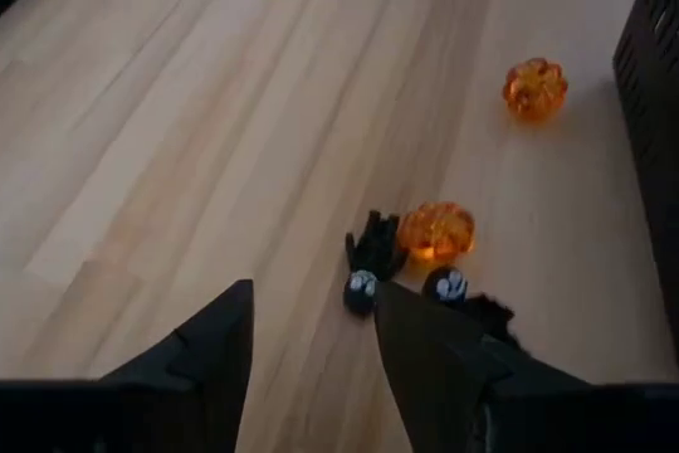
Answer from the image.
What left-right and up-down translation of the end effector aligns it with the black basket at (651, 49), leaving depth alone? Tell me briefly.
Correction is 11.3 cm right and 6.6 cm up.
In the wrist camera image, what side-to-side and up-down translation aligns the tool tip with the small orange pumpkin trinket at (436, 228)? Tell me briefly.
Adjust 3.9 cm right and 1.0 cm up.
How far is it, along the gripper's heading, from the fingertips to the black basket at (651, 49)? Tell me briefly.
5.3 cm forward.
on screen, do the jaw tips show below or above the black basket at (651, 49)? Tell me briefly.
The jaw tips appear below the black basket at (651, 49) in the image.
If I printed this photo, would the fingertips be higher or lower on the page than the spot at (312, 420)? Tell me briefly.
In the photo, the fingertips appear higher than the spot at (312, 420).
